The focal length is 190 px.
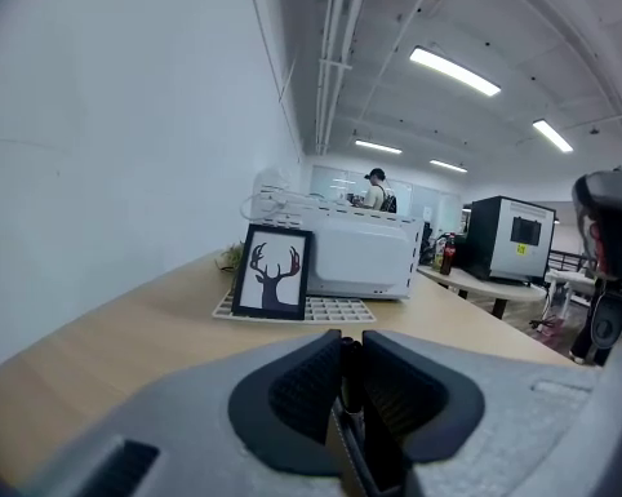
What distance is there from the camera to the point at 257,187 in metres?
1.688

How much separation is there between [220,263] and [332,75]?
2721 millimetres

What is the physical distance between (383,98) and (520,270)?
4.279m

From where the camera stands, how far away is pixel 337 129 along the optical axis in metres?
4.653

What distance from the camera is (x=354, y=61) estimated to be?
2.476 m

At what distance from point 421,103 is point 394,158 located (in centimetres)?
167.5

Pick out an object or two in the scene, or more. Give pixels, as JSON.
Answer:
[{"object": "thin dark pen", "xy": [346, 389]}]

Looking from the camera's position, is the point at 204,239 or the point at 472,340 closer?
the point at 472,340

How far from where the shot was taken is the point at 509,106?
1.967 meters

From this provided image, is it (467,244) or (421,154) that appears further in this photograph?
(421,154)

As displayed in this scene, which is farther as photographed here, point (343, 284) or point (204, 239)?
point (204, 239)

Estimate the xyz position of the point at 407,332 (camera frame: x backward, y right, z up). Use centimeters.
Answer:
(-38.3, 20.8, -19.3)

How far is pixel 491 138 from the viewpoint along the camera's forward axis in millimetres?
3210

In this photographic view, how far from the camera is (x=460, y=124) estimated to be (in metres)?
3.245

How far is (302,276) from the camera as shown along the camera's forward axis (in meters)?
0.437

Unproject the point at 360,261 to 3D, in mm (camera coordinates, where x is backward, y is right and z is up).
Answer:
(-473, 123, -33)

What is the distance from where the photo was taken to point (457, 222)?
4.593 meters

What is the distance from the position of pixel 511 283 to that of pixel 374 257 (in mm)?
1045
